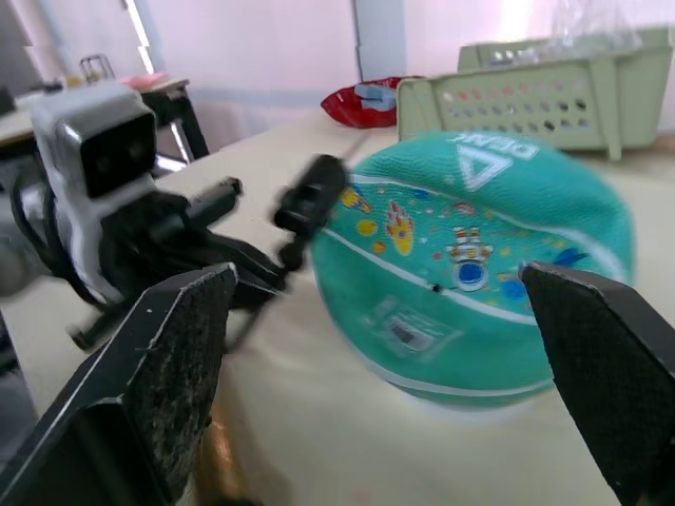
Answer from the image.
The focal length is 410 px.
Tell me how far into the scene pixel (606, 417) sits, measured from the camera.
Approx. 7.1 centimeters.
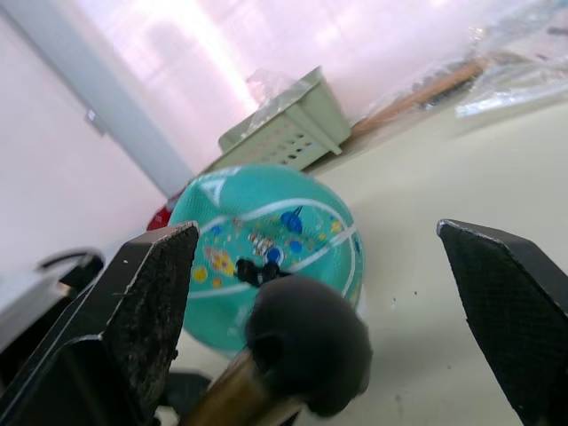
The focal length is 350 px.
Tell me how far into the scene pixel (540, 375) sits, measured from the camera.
Approx. 6.4 centimeters.
